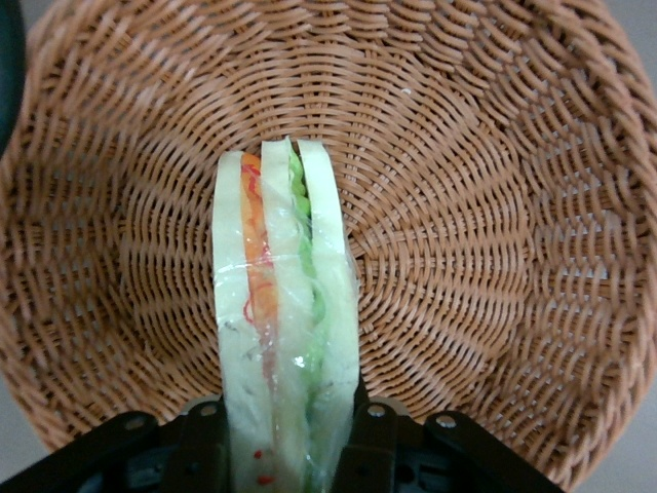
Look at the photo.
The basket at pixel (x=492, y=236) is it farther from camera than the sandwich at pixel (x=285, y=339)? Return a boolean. true
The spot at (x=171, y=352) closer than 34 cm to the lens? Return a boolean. true
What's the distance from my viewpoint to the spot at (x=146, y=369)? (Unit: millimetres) about 215 mm
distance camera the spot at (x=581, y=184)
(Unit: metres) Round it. about 0.17 m
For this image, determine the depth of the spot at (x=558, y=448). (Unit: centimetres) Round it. about 18 cm
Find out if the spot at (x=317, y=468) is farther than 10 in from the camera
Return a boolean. false
